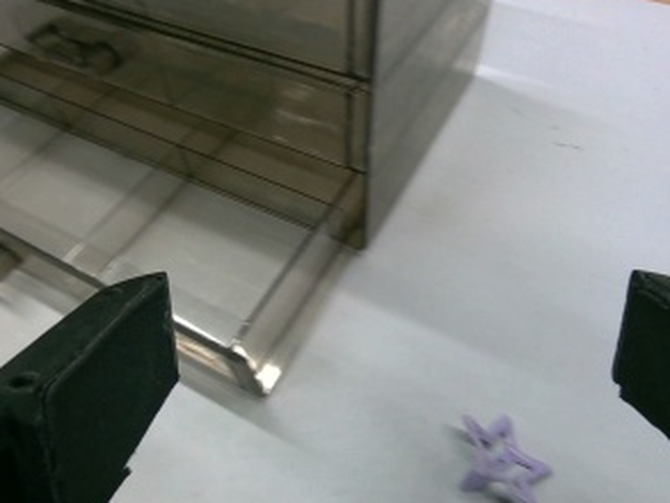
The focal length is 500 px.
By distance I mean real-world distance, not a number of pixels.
the spot at (69, 206) to the spot at (21, 435) straight line: 17 cm.
camera depth of the spot at (410, 120): 18 cm.
the spot at (142, 469) camera depth: 14 cm.
nearest to cam (the spot at (472, 241)|the spot at (465, 460)): The spot at (465, 460).
farther from camera (the spot at (463, 291) vs the spot at (21, 435)): The spot at (463, 291).
the spot at (69, 206) depth estimate: 21 cm.
measured distance the spot at (142, 469) to the spot at (463, 291): 12 cm.
